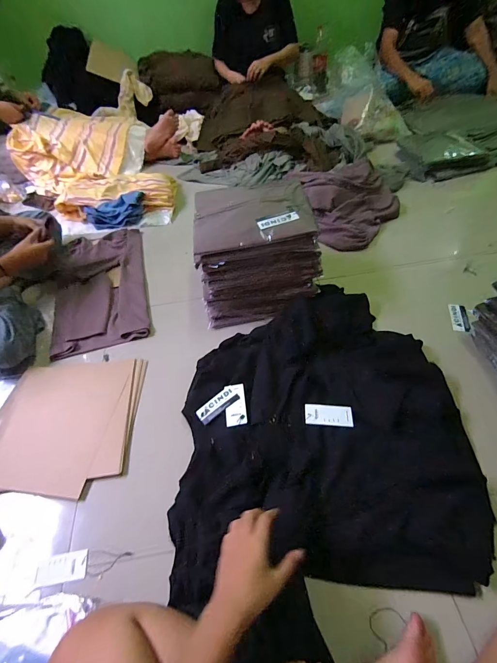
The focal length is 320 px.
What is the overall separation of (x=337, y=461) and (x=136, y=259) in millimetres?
833

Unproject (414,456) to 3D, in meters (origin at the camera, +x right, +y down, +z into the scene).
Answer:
(0.297, 0.224, 0.577)

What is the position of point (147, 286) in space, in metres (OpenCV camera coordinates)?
(-0.298, -0.133, 0.959)

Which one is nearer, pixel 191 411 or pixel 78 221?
pixel 191 411

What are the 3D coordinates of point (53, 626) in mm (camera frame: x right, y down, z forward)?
(-294, 444, 487)

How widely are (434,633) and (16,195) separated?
6.160 ft

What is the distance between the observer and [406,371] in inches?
26.52

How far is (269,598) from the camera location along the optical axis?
36.2 centimetres

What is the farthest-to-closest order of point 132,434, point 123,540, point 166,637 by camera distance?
point 132,434
point 123,540
point 166,637

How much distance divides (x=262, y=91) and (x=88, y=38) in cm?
102.1

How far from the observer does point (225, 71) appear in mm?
1787

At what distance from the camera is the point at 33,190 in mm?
1438

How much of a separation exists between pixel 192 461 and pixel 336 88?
1.82 metres

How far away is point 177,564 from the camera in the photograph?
510 millimetres

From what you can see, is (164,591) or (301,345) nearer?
(164,591)

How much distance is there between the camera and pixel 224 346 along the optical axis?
751 millimetres

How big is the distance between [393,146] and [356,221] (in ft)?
2.04

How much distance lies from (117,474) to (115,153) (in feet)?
4.57

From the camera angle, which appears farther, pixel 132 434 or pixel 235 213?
pixel 235 213

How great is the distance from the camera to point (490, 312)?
0.71 m

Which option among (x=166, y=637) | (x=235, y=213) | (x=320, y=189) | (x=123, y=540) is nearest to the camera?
(x=166, y=637)

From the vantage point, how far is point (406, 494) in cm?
54.6

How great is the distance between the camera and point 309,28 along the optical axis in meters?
1.77
